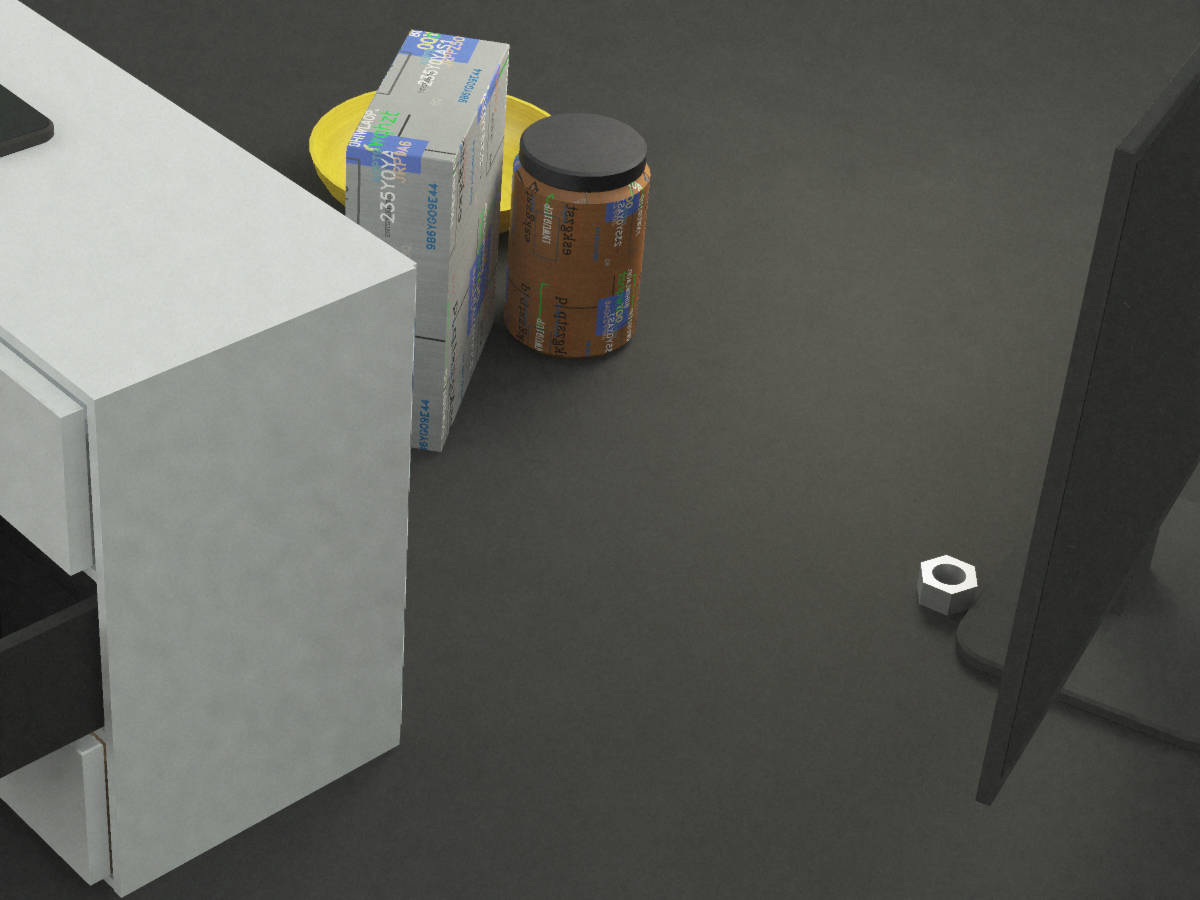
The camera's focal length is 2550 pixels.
What's the camera depth reading for the nut at (x=947, y=585)? No need to be exact.

Approximately 150 cm.

What's the camera depth reading for the box at (x=437, y=204)? No need to be exact.

Approximately 150 cm.

What's the camera depth reading for the jar at (x=576, y=235)? No need to be exact.

Approximately 164 cm.

What's the camera depth reading for the spot at pixel (x=1086, y=422)? No need to be exact.

Approximately 115 cm.

What's the camera depth reading for the spot at pixel (x=426, y=322)? No need to be exact.

Approximately 155 cm.

What's the camera depth reading for the spot at pixel (x=113, y=102)? No need to be exact.

Approximately 132 cm.

What's the camera's distance to the spot at pixel (x=1031, y=411)? No need to be exact.

About 169 cm.

